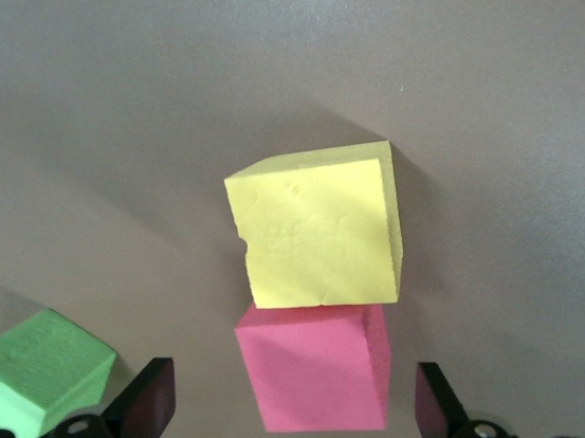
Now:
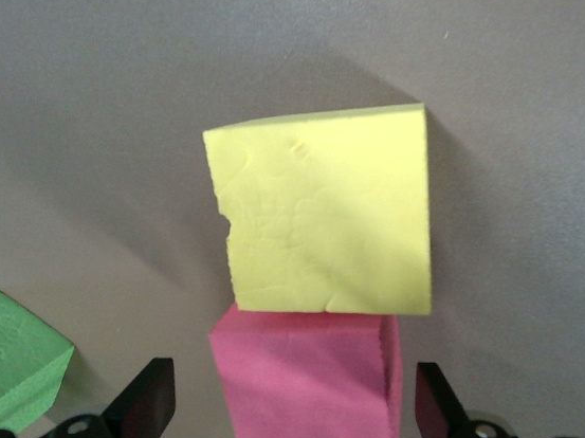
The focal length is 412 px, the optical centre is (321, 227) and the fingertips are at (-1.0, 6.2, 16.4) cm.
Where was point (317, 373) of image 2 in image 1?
[318, 353]
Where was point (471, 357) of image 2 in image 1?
[443, 336]
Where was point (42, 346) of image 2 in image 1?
[90, 353]
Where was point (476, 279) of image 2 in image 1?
[442, 274]
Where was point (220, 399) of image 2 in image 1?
[246, 378]
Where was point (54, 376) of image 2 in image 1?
[102, 376]
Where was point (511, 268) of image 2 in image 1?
[468, 263]
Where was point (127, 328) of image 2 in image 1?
[161, 332]
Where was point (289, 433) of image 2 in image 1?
[300, 402]
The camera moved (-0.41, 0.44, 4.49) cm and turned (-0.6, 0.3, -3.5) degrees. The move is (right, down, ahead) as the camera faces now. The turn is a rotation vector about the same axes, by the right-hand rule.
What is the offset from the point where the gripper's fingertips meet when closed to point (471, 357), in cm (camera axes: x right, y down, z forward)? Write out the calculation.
Same point in image 1: (443, 336)
Lens distortion: small
With the camera's turn undone = (443, 336) rotated by (0.6, -0.3, 3.5) degrees = (434, 338)
Disparity in x = 434 - 471 = -37 px
Pixels from centre = 434 - 321 = 113 px
Depth = (focal length × move right - pixels from centre × move ahead) / disparity = (412 × (-0.41) - 113 × 4.49) / (-37) = (-168.92 - 507.37) / (-37) = -676.29 / (-37) = 18.3 cm
Right of the camera = (x - centre x) × depth / focal length = (471 - 321) × 18.3 / 412 = 6.7 cm
Down from the camera = (y - centre y) × depth / focal length = (357 - 227) × 18.3 / 412 = 5.8 cm
From the fingertips = (right, down, depth) - fingertips = (6.7, 5.8, 18.3) - (-1.0, 6.2, 16.4) = (7.7, -0.4, 1.9) cm
Between the fingers? no
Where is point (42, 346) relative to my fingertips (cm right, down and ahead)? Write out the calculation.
Same point in image 1: (90, 353)
Lens distortion: small
With the camera's turn undone = (90, 353) rotated by (0.6, -0.3, 3.5) degrees = (81, 334)
Disparity in x = 81 - 42 = 39 px
Pixels from centre = 81 - 321 = -240 px
Depth = (focal length × move right - pixels from centre × move ahead) / disparity = (412 × (-0.41) - (-240) × 4.49) / 39 = (-168.92 - (-1077.6)) / 39 = 908.68 / 39 = 23.3 cm
Right of the camera ≈ -16.0 cm
Down from the camera ≈ 6.8 cm
From the fingertips = (right, down, depth) - fingertips = (-16.0, 6.8, 23.3) - (-1.0, 6.2, 16.4) = (-15.0, 0.6, 6.9) cm
Between the fingers? no
